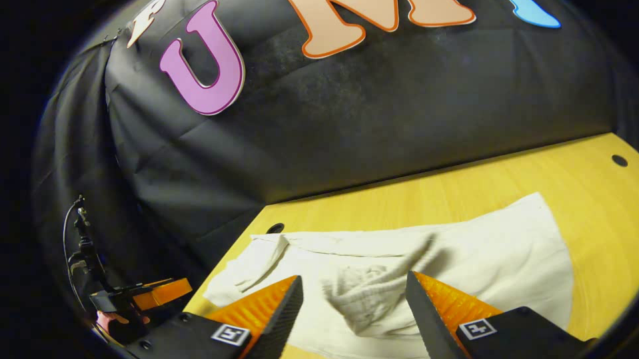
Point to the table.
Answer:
(610, 211)

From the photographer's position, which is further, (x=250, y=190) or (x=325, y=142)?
(x=250, y=190)

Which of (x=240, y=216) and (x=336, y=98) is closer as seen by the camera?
(x=336, y=98)

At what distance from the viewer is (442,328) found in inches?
2.47

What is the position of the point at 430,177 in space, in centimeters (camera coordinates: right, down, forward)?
(26.3, -0.8, 45.7)

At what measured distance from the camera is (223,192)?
678 millimetres

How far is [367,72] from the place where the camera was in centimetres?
35.4

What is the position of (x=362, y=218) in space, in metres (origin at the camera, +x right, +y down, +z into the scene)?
(0.098, 0.102, 0.471)

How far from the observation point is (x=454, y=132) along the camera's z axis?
37.2 centimetres

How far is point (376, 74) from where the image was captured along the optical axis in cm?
35.3

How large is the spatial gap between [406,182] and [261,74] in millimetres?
444

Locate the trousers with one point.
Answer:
(520,256)

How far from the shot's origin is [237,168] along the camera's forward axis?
0.596m

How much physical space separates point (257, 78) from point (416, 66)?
0.330m

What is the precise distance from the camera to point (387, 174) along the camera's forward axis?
0.484 meters

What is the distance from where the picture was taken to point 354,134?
0.445 meters

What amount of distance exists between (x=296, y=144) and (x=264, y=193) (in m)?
0.223

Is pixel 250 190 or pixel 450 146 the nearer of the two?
pixel 450 146

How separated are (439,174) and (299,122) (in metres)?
0.354
